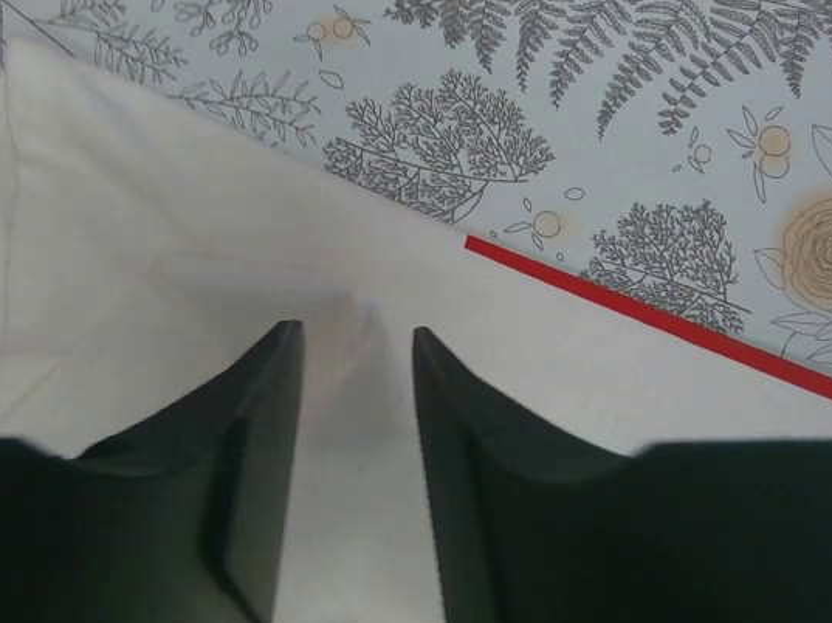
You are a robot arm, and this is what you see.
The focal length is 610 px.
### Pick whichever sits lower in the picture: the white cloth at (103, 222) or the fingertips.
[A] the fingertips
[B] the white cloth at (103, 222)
A

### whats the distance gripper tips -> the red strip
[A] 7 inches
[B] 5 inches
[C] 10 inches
B

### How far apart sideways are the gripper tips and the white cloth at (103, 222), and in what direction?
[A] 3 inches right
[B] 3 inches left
B

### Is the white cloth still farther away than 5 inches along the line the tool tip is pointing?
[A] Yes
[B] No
B

